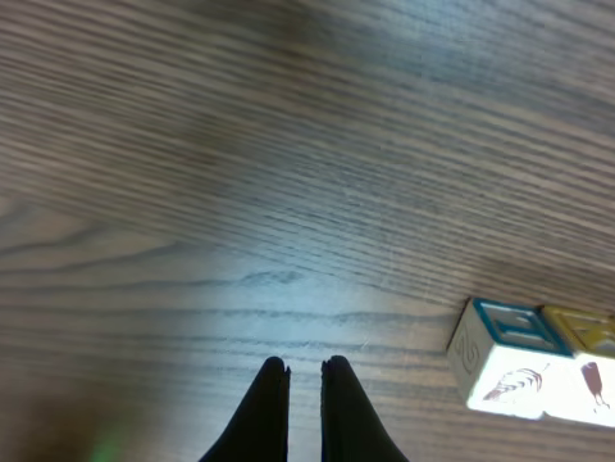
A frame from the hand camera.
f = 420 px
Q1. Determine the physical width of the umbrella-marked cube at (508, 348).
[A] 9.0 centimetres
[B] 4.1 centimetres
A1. B

